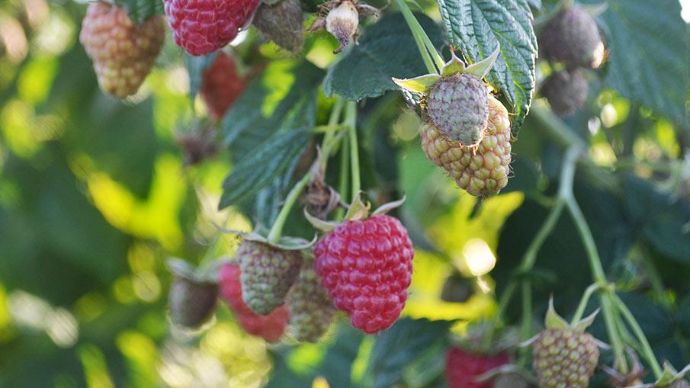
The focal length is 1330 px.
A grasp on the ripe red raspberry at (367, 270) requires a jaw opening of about 2.0 cm.
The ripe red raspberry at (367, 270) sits 28.7 cm from the camera.
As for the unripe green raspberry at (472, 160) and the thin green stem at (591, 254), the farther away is the thin green stem.
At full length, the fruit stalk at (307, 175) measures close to 3.6 cm.
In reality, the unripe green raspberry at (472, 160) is 2.0 cm wide.
